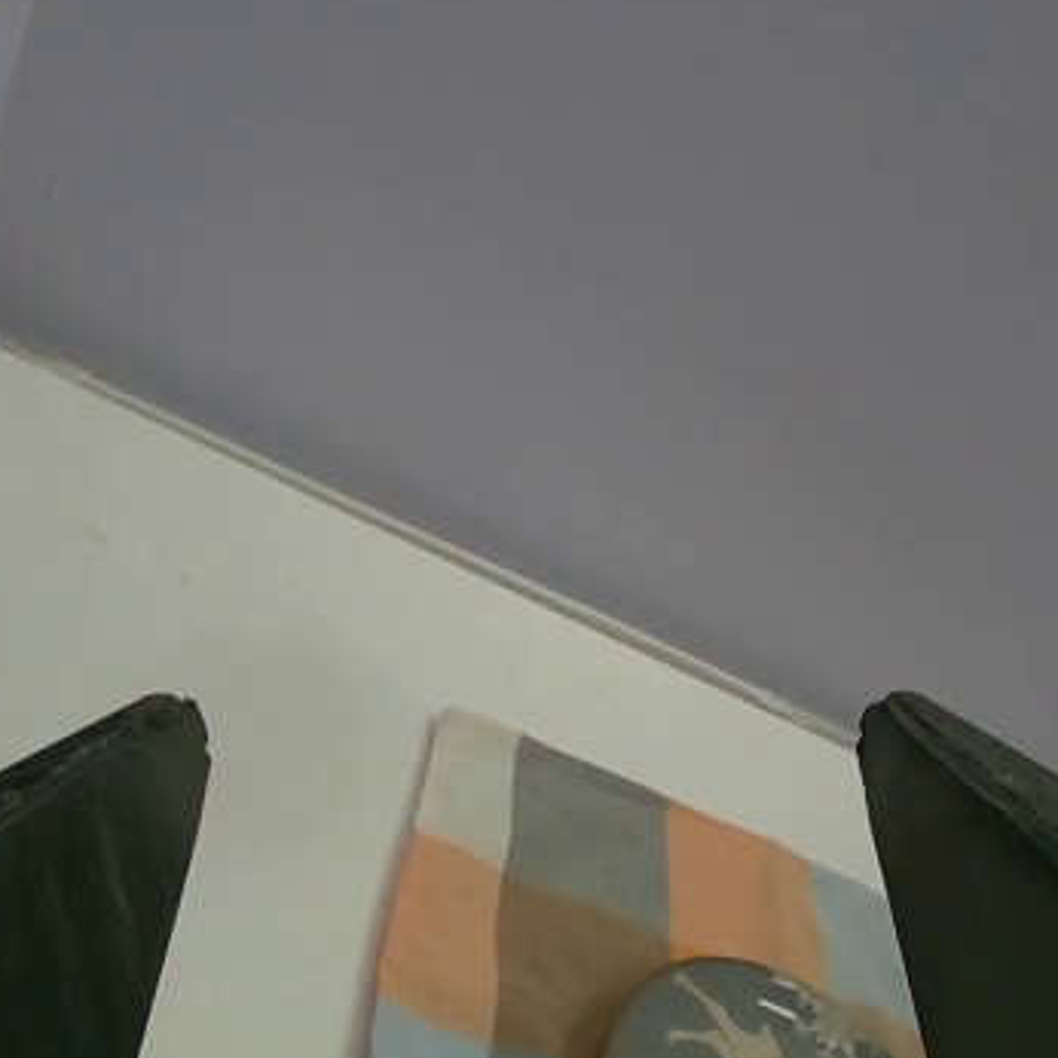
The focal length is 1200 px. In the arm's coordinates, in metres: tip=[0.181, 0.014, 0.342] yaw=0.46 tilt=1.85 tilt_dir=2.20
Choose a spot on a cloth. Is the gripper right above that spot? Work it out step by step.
Cloth: pixel (481, 964)
Going straight down, the gripper lands: below the picture
Error right in the picture ≈ 0.133 m
Error up in the picture ≈ 0.255 m
Picture right, in the arm's axes = (cos(yaw), sin(yaw)) = (cos(0.46), sin(0.46)) = (0.896, 0.444)
Picture up, in the arm's axes = (-sin(yaw), cos(yaw)) = (-0.444, 0.896)
Move = error right × picture right + error up × picture up = 0.133 × (0.896, 0.444) + 0.255 × (-0.444, 0.896) = (0.006, 0.288) m
New position = tip + move = (0.181, 0.014) + (0.006, 0.288) = (0.187, 0.302) m
Distance to move = √(0.006² + 0.288²) = 0.288 m
Lined up (within 0.02 m)? 0.288 ≥ 0.02, so no
